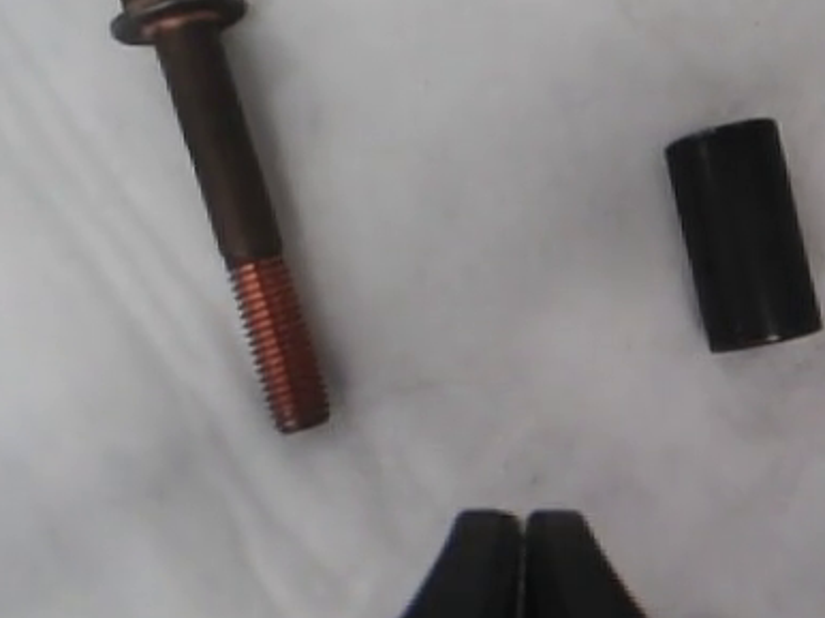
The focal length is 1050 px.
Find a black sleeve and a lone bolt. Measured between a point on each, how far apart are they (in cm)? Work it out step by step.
Black sleeve: at (744, 236), depth ≈ 16.1 cm
Lone bolt: at (225, 191), depth ≈ 16.1 cm
Offset across the image ≈ 8.0 cm
Depth offset = 16.1 - 16.1 = 0.0 cm
Straight-line distance = √(offset across the image² + depth offset²) = √(8.0² + 0.0²) = 8.0 cm
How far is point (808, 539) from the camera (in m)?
0.173
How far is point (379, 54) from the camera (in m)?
0.173
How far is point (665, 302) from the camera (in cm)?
17.4
